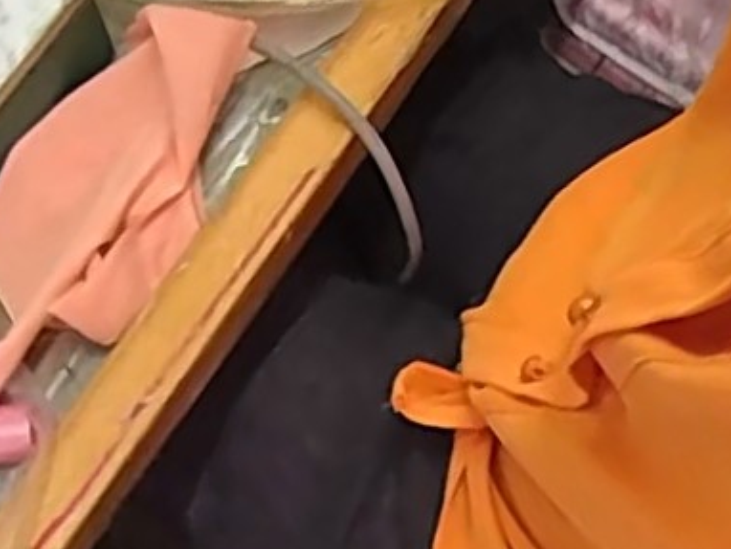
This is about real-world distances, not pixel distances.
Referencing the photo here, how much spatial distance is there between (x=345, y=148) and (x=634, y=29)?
0.40 metres

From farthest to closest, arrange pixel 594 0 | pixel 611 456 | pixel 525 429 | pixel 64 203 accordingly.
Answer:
1. pixel 594 0
2. pixel 64 203
3. pixel 525 429
4. pixel 611 456

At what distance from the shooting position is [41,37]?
0.43m

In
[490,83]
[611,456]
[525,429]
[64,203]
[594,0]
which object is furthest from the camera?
[594,0]

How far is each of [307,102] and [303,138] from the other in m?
0.02

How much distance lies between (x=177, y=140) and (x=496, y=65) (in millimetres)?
218

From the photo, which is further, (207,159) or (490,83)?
(490,83)

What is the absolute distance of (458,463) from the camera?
1.436ft

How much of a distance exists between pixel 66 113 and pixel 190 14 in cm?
6.8

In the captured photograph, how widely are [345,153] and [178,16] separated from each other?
0.08 m

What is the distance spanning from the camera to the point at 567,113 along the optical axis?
0.56 metres

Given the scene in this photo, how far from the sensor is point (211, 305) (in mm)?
415

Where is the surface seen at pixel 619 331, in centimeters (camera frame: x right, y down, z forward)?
(6.4, 1.5, 29.1)

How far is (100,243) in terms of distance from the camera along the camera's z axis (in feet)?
1.39

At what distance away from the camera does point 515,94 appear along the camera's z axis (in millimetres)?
569

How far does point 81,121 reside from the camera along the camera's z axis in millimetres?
453

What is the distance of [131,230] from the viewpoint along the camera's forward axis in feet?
1.42

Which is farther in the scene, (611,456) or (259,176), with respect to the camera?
(259,176)

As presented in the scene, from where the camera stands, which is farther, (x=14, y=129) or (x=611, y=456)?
(x=14, y=129)

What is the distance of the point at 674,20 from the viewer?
0.78 meters

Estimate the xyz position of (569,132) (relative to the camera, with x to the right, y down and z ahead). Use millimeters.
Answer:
(98, -68, 552)

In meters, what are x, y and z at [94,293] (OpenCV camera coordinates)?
(-0.101, 0.007, 0.417)
